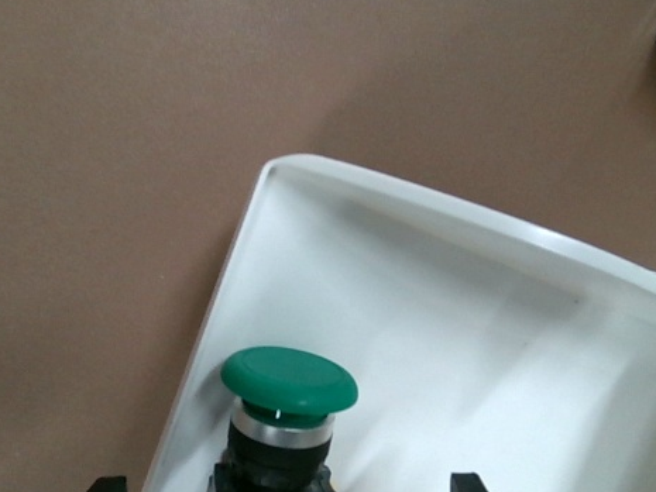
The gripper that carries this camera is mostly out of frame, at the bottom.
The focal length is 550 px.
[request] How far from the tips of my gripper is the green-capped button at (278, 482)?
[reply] Straight-line range from the fingertips to the green-capped button at (278, 482): 22 millimeters.
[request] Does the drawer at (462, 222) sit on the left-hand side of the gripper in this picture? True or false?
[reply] false
